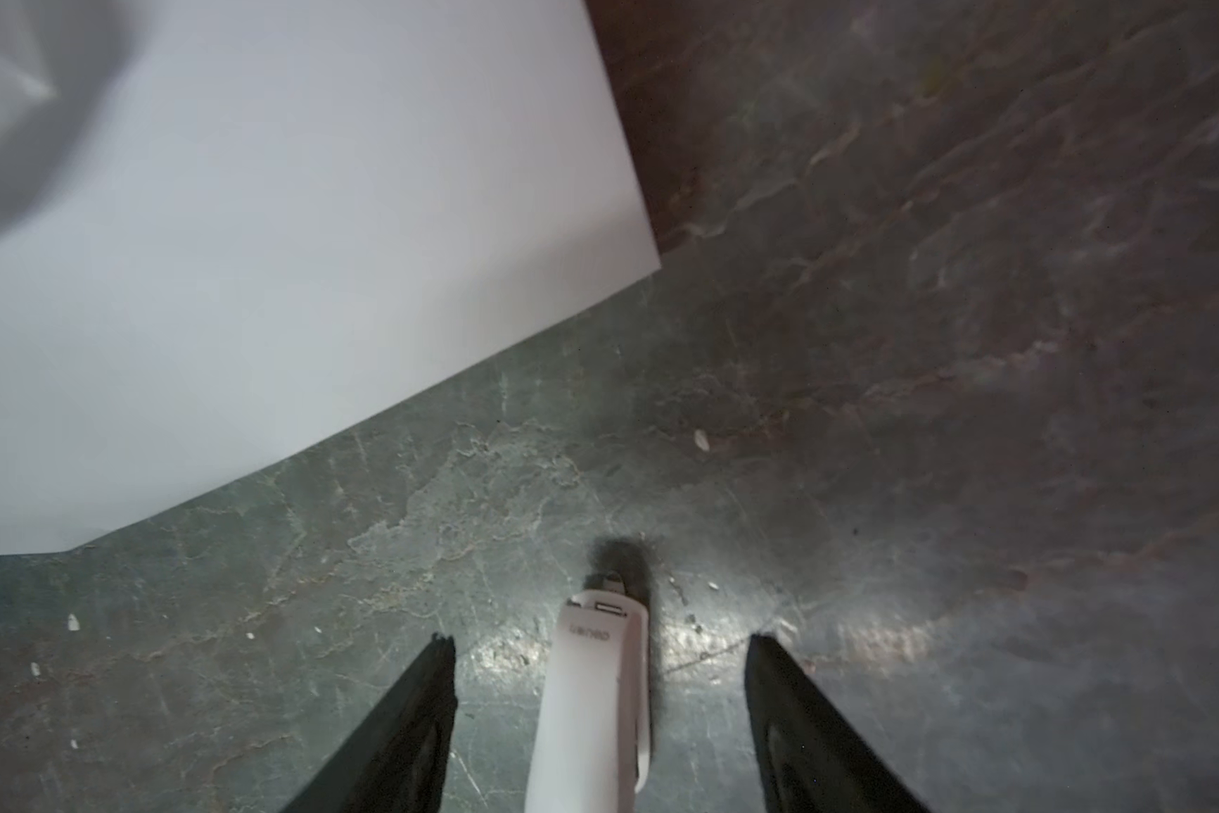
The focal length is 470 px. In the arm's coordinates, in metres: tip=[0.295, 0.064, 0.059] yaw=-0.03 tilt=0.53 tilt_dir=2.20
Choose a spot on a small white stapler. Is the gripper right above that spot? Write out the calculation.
Small white stapler: pixel (594, 709)
Going straight down, the gripper lands at: (653, 572)
Offset right in the picture ≈ -0.007 m
Offset up in the picture ≈ -0.022 m
Picture right, in the arm's axes = (cos(yaw), sin(yaw)) = (cos(-0.03), sin(-0.03)) = (1.000, -0.030)
Picture up, in the arm's axes = (-sin(yaw), cos(yaw)) = (0.030, 1.000)
Move = offset right × picture right + offset up × picture up = -0.007 × (1.000, -0.030) + (-0.022) × (0.030, 1.000) = (-0.008, -0.022) m
Goal = tip + move = (0.295, 0.064) + (-0.008, -0.022) = (0.287, 0.042) m
Length of the move = √((-0.008)² + (-0.022)²) = 0.023 m
Lined up (within 0.02 m)? 0.023 ≥ 0.02, so no
